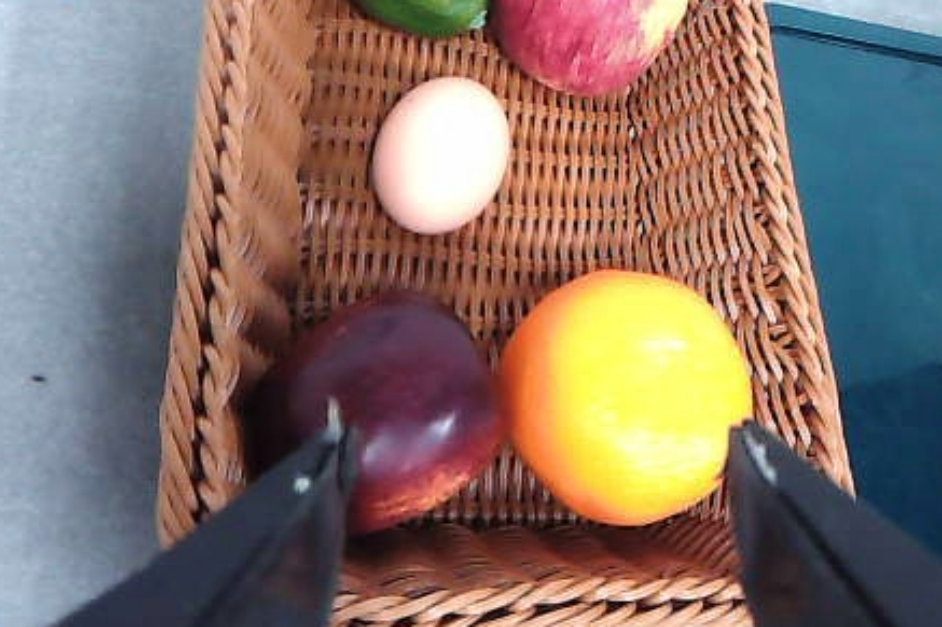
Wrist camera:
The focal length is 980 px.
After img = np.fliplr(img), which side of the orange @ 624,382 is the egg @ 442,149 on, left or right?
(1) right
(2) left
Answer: 1
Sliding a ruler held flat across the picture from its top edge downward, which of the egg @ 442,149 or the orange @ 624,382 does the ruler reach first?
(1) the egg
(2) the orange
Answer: 1
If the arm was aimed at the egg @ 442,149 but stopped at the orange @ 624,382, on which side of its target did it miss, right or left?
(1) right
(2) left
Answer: 1
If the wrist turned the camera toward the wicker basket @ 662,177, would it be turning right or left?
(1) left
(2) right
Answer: 2
